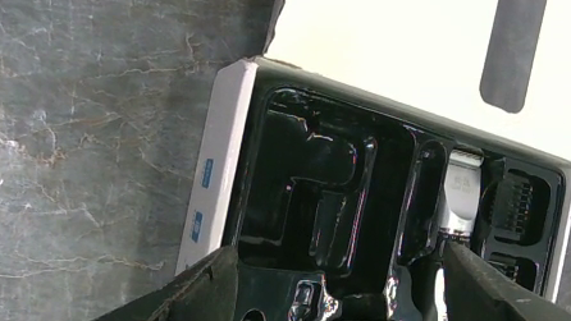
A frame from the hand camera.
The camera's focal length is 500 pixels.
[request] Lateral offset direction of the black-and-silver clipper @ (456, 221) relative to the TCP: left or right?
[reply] right
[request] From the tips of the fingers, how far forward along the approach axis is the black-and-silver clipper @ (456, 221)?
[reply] 11.9cm
